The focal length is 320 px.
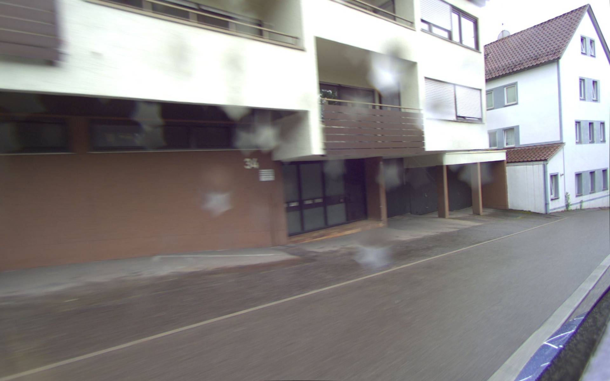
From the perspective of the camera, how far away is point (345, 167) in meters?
11.0

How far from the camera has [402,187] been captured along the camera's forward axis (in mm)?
15270

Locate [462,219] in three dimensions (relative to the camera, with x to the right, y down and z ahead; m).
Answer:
(6.80, 1.31, 13.25)

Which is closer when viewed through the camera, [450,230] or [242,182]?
[242,182]

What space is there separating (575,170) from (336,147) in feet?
59.3

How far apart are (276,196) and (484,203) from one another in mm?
15798

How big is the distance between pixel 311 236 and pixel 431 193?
32.9 ft

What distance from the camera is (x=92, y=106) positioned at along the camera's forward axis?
584cm

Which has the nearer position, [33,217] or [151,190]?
[33,217]

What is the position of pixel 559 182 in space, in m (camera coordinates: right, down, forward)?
(14.06, -0.22, 17.15)

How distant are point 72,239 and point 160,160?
7.08 feet

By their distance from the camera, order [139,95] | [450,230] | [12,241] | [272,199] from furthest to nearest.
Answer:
[450,230] > [272,199] > [12,241] > [139,95]

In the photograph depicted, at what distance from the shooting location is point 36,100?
18.0 ft

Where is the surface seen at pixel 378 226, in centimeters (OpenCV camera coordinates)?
(271, 134, 1099)

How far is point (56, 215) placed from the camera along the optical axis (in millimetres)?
5767

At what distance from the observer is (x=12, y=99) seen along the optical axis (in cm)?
501

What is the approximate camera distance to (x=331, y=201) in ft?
34.9

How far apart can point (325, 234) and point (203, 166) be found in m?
4.16

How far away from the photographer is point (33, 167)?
558cm

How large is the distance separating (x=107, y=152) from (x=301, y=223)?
5.57 m

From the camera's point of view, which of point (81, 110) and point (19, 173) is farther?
point (81, 110)

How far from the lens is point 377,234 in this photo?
9867 mm

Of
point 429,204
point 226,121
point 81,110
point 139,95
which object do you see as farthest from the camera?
point 429,204
